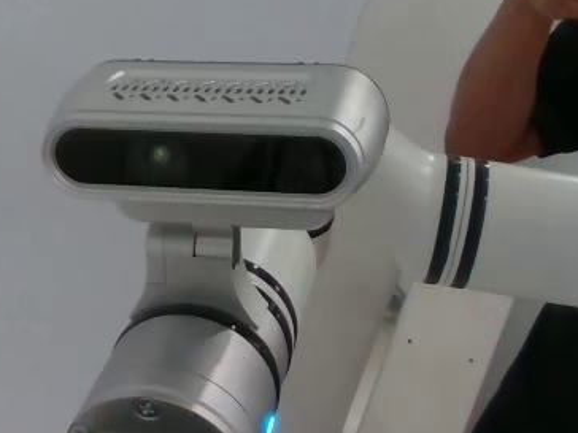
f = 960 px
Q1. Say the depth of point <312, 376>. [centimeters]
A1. Depth: 170.3cm.

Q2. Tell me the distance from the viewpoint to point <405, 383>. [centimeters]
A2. I'd estimate 171.6cm.

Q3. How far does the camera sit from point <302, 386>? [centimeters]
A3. About 170.3cm from the camera.

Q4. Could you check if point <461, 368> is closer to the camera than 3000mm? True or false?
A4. True

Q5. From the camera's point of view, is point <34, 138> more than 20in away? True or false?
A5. True

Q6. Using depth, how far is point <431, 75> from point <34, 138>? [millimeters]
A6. Estimated: 1161mm.

